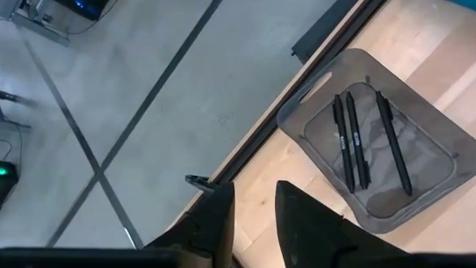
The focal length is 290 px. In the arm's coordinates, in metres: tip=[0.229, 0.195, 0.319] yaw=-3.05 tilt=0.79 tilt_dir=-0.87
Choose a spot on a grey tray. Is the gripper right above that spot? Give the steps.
Grey tray: at (443, 152)
Where the gripper would land: (358, 217)
Offset right in the image ≈ 0.107 m
Offset up in the image ≈ 0.076 m
Image right, in the arm's axes = (cos(yaw), sin(yaw)) = (cos(-3.05), sin(-3.05)) = (-0.996, -0.091)
Image up, in the arm's axes = (-sin(yaw), cos(yaw)) = (0.091, -0.996)
Move = offset right · image right + offset up · image up = 0.107 · (-0.996, -0.091) + 0.076 · (0.091, -0.996) = (-0.100, -0.085) m
New position = tip + move = (0.229, 0.195) + (-0.100, -0.085) = (0.129, 0.110) m
Distance to move = √((-0.100)² + (-0.085)²) = 0.131 m
Lined up (within 0.02 m)? 0.131 ≥ 0.02, so no
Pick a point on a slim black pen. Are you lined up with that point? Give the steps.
Slim black pen: at (382, 103)
Where the gripper would land: (358, 217)
Offset right in the image ≈ 0.050 m
Offset up in the image ≈ 0.154 m
Image right, in the arm's axes = (cos(yaw), sin(yaw)) = (cos(-3.05), sin(-3.05)) = (-0.996, -0.091)
Image up, in the arm's axes = (-sin(yaw), cos(yaw)) = (0.091, -0.996)
Move = offset right · image right + offset up · image up = 0.050 · (-0.996, -0.091) + 0.154 · (0.091, -0.996) = (-0.036, -0.158) m
New position = tip + move = (0.229, 0.195) + (-0.036, -0.158) = (0.193, 0.037) m
Distance to move = √((-0.036)² + (-0.158)²) = 0.162 m
Lined up (within 0.02 m)? 0.162 ≥ 0.02, so no
